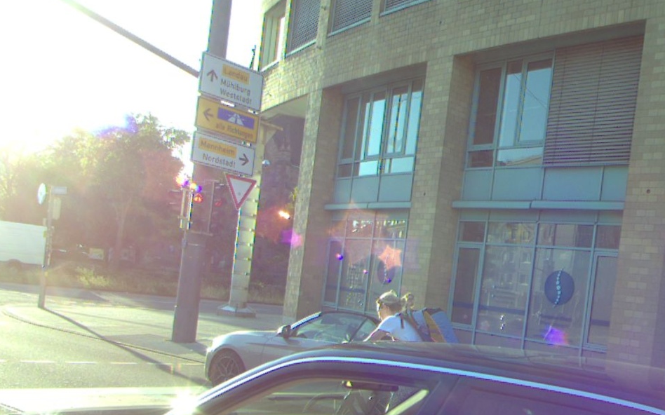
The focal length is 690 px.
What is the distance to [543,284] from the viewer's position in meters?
14.1

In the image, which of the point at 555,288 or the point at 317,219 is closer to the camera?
the point at 555,288

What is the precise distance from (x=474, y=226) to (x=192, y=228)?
44.9 meters

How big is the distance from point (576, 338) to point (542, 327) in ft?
2.56

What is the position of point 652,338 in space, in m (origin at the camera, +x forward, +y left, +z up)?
(11.30, -5.58, -2.14)

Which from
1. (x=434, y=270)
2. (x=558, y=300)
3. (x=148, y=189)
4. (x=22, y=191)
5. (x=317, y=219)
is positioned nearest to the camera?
(x=558, y=300)

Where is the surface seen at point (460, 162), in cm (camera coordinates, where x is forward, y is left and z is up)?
(1619, -299, 103)

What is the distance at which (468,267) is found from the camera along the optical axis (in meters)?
15.7

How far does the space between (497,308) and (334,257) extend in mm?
6748

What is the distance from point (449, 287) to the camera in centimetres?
1595

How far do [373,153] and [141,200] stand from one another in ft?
121

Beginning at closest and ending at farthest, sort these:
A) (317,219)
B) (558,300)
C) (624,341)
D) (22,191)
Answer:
(624,341)
(558,300)
(317,219)
(22,191)

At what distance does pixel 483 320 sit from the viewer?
15.2 m

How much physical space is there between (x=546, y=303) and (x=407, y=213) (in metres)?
4.84

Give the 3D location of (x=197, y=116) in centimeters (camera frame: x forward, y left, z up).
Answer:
(1553, 276, 178)

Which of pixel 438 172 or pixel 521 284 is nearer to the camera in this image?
pixel 521 284

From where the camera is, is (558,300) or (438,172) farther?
(438,172)

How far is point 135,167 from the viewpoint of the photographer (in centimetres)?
5385

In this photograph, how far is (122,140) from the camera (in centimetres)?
5258

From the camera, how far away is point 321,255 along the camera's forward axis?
807 inches

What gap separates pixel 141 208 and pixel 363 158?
164 feet

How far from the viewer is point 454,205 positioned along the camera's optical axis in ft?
52.3

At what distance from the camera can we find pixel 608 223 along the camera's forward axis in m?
13.1
